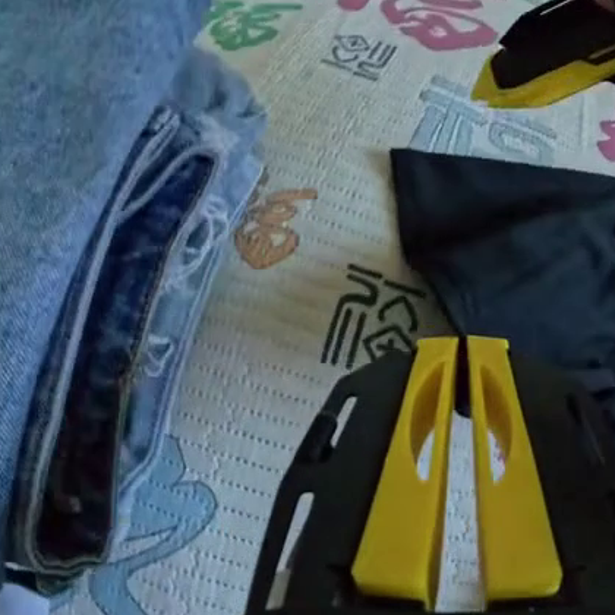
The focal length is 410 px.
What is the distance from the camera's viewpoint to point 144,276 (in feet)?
0.561

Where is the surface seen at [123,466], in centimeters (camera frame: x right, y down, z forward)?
(-8.9, 6.8, 17.8)

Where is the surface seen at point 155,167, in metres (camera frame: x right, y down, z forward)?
(-0.068, -0.058, 0.174)

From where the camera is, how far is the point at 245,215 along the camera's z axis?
0.891ft

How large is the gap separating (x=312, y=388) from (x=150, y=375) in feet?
0.288

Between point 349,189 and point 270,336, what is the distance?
0.370ft

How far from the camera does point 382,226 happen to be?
268mm

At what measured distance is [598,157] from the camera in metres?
0.311

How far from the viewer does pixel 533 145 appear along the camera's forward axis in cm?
30.9

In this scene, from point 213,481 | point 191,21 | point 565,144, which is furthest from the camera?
point 565,144

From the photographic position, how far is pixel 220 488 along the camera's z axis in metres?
0.216

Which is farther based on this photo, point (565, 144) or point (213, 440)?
point (565, 144)

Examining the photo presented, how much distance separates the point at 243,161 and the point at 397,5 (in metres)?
0.304

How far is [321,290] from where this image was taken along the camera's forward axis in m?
0.253

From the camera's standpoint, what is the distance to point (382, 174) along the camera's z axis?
11.19 inches

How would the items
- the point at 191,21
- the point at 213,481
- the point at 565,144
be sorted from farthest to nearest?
the point at 565,144
the point at 213,481
the point at 191,21

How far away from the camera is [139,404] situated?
195mm

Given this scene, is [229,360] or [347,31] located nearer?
[229,360]

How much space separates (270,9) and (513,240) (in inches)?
13.40

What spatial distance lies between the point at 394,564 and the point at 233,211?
0.211m

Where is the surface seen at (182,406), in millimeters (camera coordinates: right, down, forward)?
(-73, 53, 233)

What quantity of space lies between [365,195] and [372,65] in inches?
5.98

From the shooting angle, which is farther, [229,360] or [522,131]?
[522,131]
